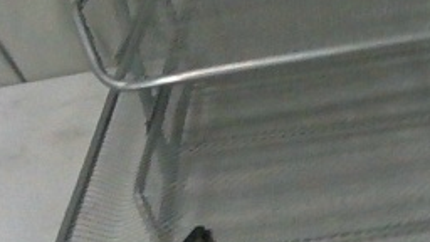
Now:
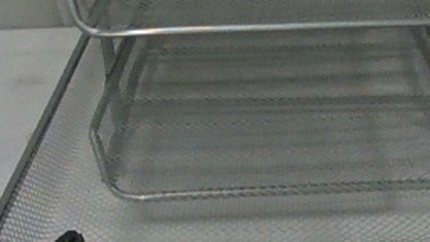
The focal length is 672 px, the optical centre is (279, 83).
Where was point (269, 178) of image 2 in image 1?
[342, 217]
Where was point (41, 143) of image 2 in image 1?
[74, 225]
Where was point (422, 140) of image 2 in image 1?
out of view
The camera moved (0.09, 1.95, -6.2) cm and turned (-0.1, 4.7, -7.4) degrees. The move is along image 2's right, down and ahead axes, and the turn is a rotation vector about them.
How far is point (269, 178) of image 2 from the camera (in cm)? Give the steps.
Match in image 1: (342, 217)
Lens distortion: small
Without the rotation = (342, 217) rotated by (0.1, -4.7, 7.4) degrees = (269, 219)
Shift in y = 219 − 178 = 41 px
Pixels from centre = 219 − 83 = 136 px
Depth = (focal length × move down − pixels from centre × move ahead) / shift = (672 × 1.95 − 136 × (-6.2)) / 41 = (1310.4 − (-843.2)) / 41 = 2153.6 / 41 = 52.5 cm
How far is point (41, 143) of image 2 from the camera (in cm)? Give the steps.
Match in image 1: (74, 225)
Lens distortion: small
Without the rotation = (74, 225) rotated by (0.1, -4.7, 7.4) degrees = (-5, 196)
Shift in y = 196 − 143 = 53 px
Pixels from centre = 196 − 83 = 113 px
Depth = (focal length × move down − pixels from centre × move ahead) / shift = (672 × 1.95 − 113 × (-6.2)) / 53 = (1310.4 − (-700.6)) / 53 = 2011 / 53 = 37.9 cm
